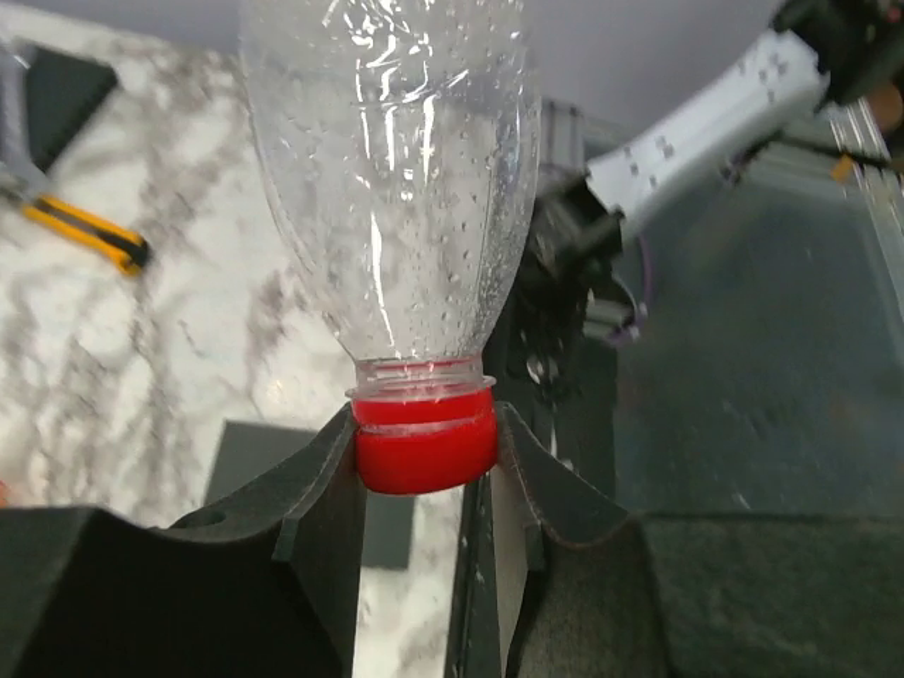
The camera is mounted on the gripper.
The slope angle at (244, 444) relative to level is 1°.
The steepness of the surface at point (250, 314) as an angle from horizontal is 0°.
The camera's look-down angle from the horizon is 59°.
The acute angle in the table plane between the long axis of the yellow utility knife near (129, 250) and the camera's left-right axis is 27°.
